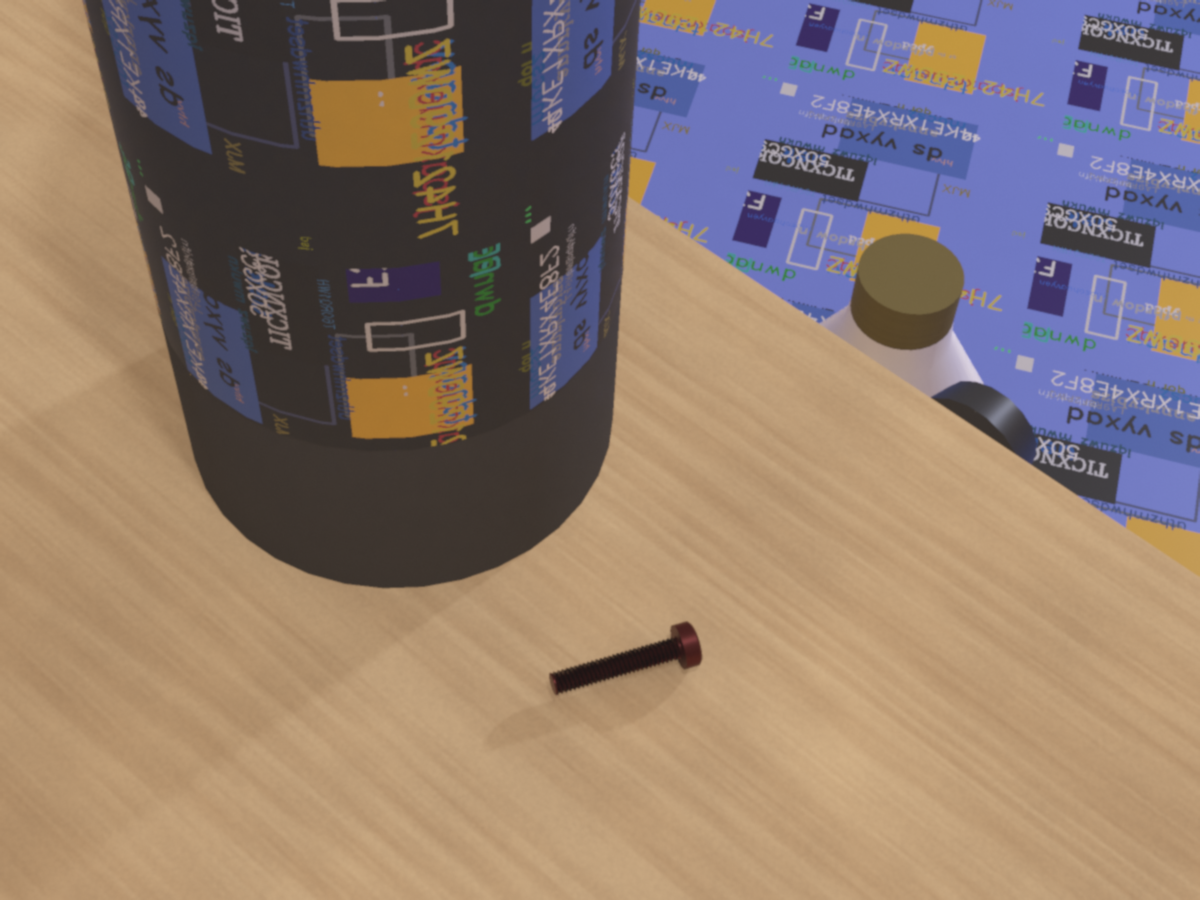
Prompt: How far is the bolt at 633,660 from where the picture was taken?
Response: Maybe 30.8 cm.

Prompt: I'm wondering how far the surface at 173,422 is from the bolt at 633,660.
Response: Roughly 9.6 cm in a straight line.

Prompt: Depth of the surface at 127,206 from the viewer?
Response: It's roughly 36.9 cm from the lens.

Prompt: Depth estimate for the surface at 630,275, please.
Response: It's 36.3 cm away.

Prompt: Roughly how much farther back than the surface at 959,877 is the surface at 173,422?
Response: 4.6 cm farther.

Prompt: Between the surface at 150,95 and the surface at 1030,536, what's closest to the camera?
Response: The surface at 150,95 is nearer.

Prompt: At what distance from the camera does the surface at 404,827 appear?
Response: The depth is 29.5 cm.

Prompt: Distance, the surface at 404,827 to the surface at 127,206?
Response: approx 14.3 cm

